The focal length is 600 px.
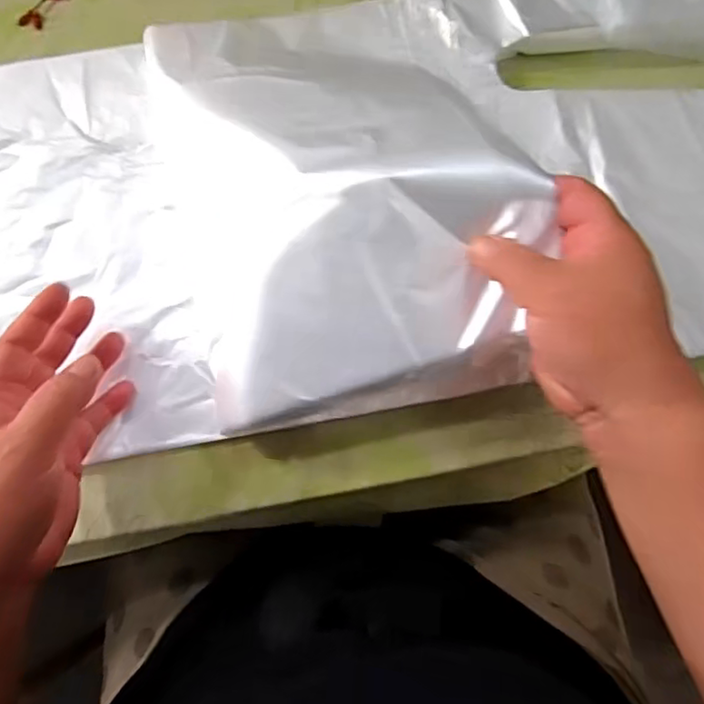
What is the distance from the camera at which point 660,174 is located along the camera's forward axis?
1.478ft

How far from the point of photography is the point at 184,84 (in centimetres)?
38.6

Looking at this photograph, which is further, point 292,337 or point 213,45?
point 213,45

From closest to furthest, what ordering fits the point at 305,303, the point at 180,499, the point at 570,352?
1. the point at 570,352
2. the point at 305,303
3. the point at 180,499

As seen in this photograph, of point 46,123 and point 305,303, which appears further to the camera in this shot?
point 46,123

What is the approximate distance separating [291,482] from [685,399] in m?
0.224

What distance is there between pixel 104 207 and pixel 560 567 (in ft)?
1.384

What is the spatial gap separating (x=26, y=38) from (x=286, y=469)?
39.6 centimetres

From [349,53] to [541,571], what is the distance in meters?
0.398

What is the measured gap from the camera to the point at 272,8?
18.32 inches

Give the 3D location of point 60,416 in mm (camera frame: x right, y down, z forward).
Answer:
(-146, 32, 291)

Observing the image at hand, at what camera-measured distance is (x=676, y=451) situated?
297 millimetres

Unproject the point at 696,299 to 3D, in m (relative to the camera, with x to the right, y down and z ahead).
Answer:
(0.225, -0.038, 0.434)

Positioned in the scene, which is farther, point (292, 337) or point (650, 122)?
point (650, 122)

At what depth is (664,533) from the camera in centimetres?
31.7

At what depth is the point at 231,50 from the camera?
1.319 ft

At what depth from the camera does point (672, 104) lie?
46.1 centimetres

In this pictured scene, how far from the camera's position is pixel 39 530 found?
291 millimetres

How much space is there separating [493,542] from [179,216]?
335 mm

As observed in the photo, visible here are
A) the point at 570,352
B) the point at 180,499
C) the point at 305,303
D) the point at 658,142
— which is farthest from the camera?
the point at 658,142

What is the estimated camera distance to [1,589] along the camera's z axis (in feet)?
0.923

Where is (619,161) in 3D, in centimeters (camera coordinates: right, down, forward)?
(18.9, -13.9, 45.0)

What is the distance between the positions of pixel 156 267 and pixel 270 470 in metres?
0.158
